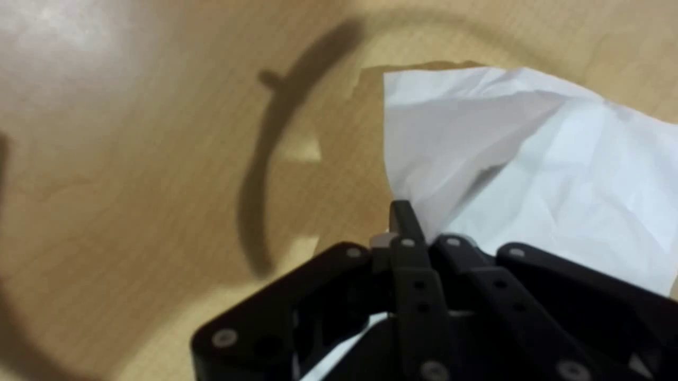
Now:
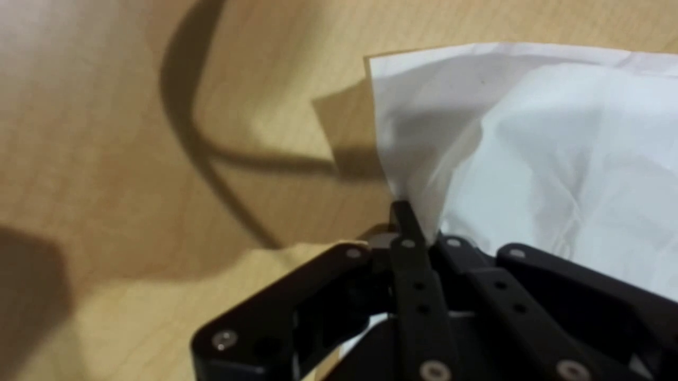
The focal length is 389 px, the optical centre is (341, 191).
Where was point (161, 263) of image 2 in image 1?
[92, 179]
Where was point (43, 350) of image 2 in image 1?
out of view
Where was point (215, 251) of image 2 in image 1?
[141, 180]
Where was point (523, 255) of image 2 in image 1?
on the gripper
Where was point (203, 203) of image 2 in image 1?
[141, 135]
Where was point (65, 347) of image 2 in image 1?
out of view
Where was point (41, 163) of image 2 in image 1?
[22, 72]
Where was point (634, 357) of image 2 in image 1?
on the gripper
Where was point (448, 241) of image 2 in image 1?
on the gripper
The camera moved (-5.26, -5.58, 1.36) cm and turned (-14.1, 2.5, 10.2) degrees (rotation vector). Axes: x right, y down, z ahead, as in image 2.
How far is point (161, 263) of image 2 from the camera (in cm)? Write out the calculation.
In image 1: (92, 179)
Lens distortion: small
Without the rotation = (92, 179) rotated by (14.1, -2.5, -10.2) degrees = (54, 129)
Disparity in y = 129 - 263 = -134 px
Pixels from centre = 129 - 191 = -62 px
Depth = (focal length * move down - pixels from centre * move ahead) / disparity = (389 * (-5.58) - (-62) * 1.36) / (-134) = (-2170.62 - (-84.32)) / (-134) = -2086.3 / (-134) = 15.6 cm
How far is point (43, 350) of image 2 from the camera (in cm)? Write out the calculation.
In image 1: out of view, so can't triangulate
Depth ~ 15.6 cm
